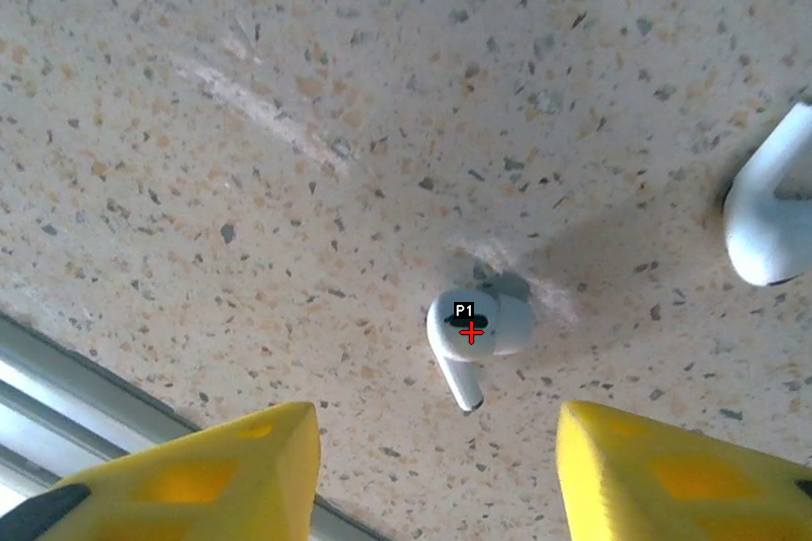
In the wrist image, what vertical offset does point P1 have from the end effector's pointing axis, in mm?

5 millimeters up

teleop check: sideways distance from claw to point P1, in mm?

7 millimeters right

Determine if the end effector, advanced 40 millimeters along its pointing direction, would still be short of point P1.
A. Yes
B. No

B. No

